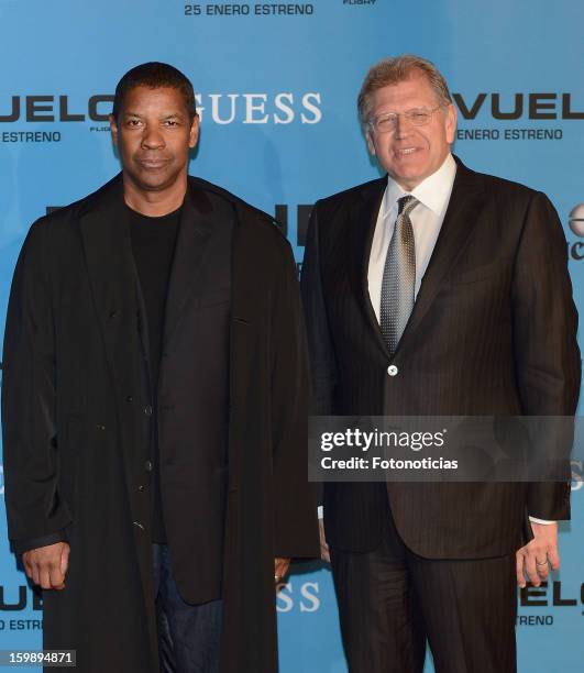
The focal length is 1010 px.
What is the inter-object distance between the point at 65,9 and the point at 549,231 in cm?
196

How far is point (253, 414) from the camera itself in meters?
2.75

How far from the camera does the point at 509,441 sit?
2.78 m

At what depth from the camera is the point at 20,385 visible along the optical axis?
2717 millimetres

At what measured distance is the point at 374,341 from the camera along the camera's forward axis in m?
2.75

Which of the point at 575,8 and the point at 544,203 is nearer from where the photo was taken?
the point at 544,203

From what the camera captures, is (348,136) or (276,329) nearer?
(276,329)

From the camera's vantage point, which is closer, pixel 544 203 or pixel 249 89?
pixel 544 203

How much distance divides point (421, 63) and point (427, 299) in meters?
0.68

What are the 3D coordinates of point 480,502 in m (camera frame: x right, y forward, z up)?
(0.51, 2.76, -0.45)

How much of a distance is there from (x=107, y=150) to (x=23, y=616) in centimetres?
176

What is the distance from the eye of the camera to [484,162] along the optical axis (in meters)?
3.69

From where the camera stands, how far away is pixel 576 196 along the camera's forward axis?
368 centimetres

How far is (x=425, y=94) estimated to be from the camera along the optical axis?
9.15 ft

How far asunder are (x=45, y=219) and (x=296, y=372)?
83 cm

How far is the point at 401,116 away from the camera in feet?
9.09

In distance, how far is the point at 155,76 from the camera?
276 cm

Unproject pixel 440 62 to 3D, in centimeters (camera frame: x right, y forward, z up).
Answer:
(53, 363, 99)

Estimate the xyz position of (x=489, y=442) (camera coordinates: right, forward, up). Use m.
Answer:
(0.54, 2.77, -0.29)

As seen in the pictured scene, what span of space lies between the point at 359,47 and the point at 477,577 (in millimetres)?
1942

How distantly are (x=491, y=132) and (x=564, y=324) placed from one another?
1.19 m
